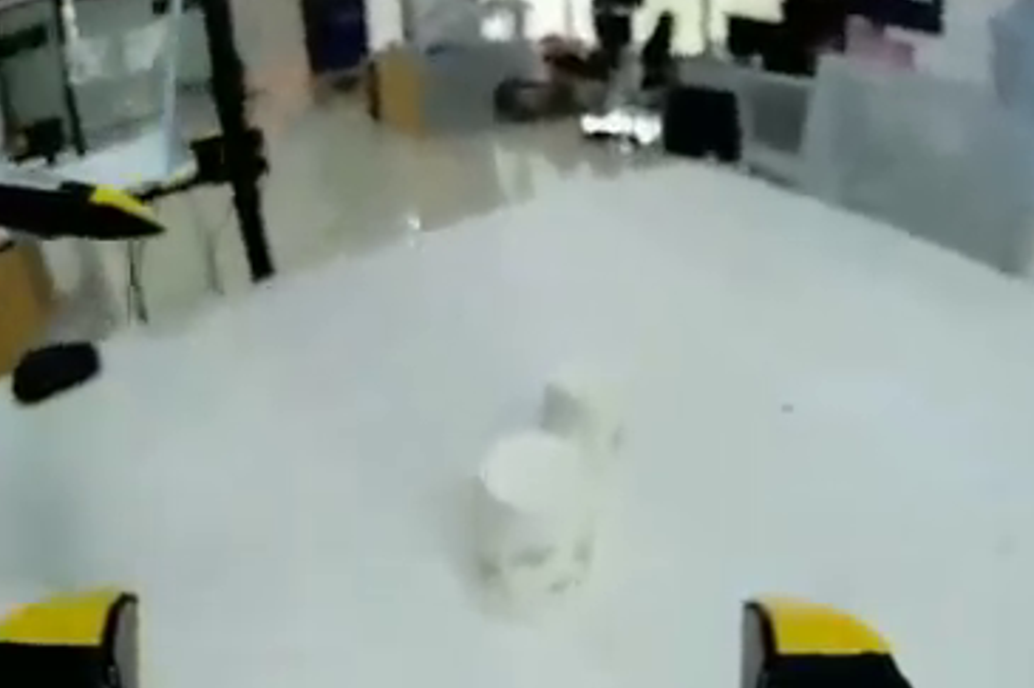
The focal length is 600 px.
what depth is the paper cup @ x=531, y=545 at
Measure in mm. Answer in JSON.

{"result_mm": 245}

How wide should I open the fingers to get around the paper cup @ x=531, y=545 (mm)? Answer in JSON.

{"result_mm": 50}

